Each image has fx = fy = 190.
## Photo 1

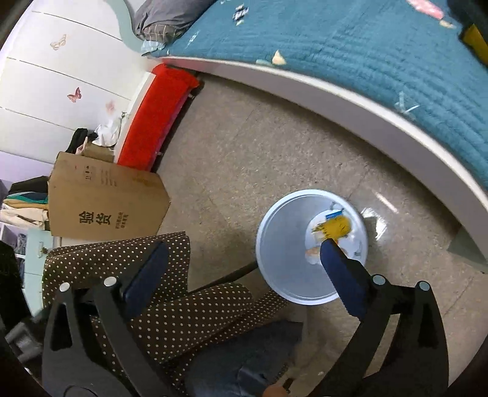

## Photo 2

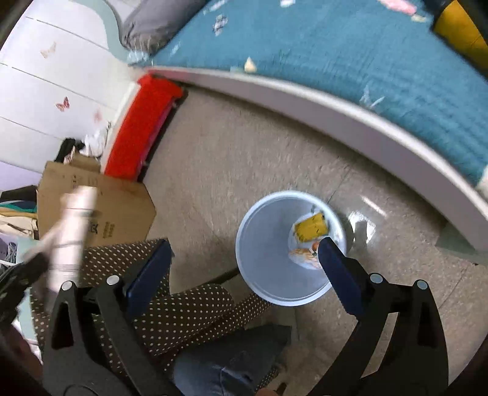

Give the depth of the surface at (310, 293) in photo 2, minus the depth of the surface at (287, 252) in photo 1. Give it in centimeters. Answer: -17.5
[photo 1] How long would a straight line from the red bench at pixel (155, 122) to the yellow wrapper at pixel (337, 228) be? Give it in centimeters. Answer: 122.8
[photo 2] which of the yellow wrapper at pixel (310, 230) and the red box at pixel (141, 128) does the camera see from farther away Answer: red box
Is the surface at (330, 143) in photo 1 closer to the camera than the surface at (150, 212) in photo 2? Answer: Yes
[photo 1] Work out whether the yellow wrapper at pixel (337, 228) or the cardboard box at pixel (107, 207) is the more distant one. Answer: cardboard box
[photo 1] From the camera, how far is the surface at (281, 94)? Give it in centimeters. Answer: 41.3
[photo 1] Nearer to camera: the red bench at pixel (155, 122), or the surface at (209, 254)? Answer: surface at (209, 254)
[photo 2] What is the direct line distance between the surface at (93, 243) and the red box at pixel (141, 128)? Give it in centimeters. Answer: 85.0
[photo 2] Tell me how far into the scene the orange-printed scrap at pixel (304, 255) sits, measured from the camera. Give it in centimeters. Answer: 52.6
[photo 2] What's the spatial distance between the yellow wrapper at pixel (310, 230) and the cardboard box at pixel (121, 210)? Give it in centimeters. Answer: 105.8
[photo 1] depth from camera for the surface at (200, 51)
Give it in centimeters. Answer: 47.2
